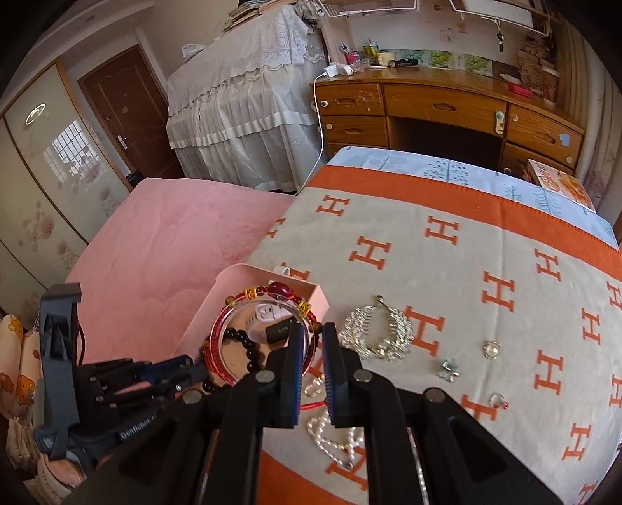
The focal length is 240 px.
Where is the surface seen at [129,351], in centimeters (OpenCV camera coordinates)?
(-49.6, 22.7, 47.8)

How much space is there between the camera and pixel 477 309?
0.701ft

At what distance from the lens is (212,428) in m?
0.061

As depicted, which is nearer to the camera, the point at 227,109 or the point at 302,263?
the point at 302,263

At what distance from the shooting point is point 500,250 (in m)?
0.241

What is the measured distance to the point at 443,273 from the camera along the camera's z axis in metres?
0.251

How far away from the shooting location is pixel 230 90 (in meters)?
1.022

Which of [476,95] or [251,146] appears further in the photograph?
[251,146]

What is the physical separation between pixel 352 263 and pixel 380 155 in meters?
0.275

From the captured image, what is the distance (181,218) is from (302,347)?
0.851 meters

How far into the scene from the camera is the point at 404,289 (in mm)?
256

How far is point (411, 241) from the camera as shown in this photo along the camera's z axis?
0.955 feet

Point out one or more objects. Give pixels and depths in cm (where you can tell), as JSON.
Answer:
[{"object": "clear ring", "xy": [248, 306]}, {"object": "round pearl brooch", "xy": [491, 349], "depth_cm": 18.3}]

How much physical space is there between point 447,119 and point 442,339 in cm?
86.0

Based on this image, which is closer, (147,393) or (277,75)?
(147,393)

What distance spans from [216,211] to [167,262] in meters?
0.227

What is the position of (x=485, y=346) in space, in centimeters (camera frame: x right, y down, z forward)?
(17.9, 8.1, 18.8)

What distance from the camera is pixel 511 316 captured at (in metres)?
0.192
